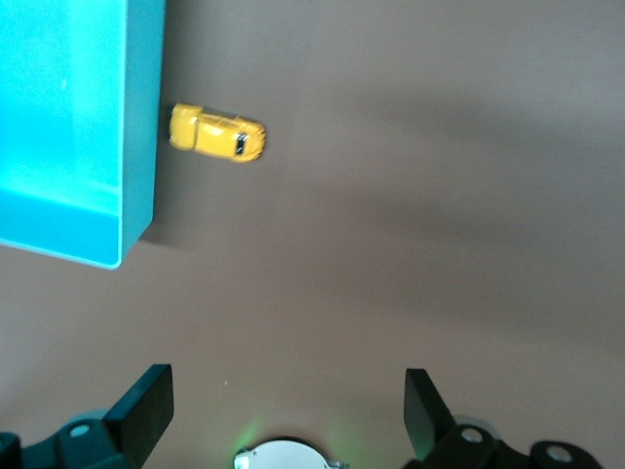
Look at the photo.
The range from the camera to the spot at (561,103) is 0.425 m.
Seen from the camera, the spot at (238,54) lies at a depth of 0.425 m.
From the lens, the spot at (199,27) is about 0.416 m away.
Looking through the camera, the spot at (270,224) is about 0.505 m away.
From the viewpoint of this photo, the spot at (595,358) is 0.561 m away.
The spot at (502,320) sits 0.544 m from the camera.
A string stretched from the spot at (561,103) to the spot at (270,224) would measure 0.356 m.
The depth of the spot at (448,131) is 0.444 m.
